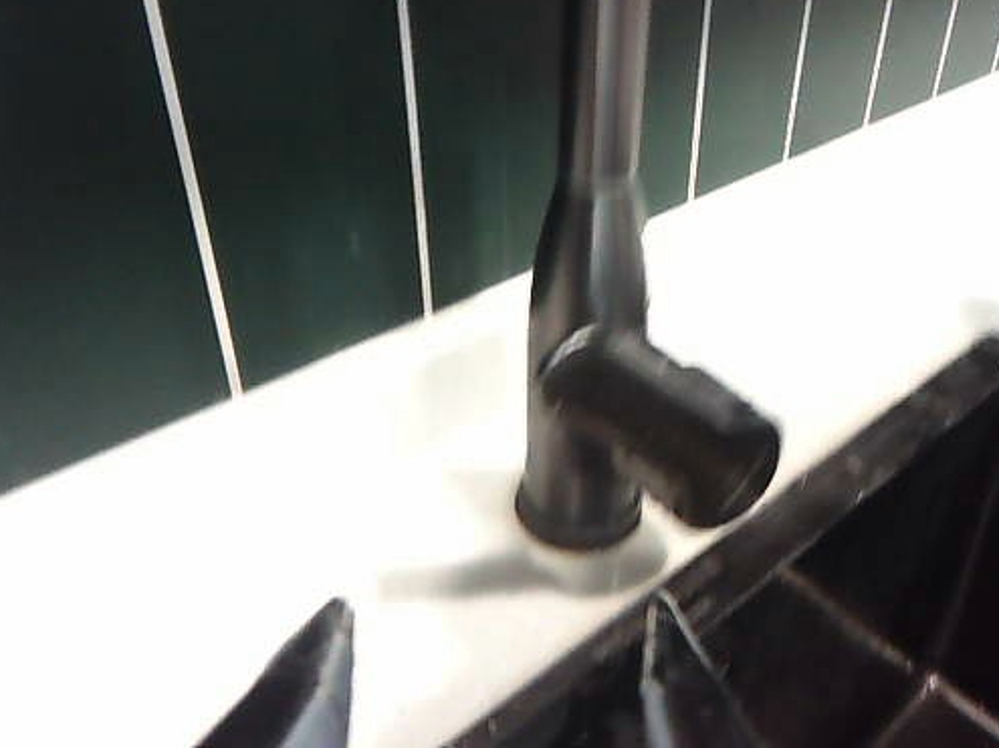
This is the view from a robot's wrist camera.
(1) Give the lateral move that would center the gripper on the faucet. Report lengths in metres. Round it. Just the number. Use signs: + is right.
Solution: 0.02
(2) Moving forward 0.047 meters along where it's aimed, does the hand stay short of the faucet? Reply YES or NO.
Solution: YES
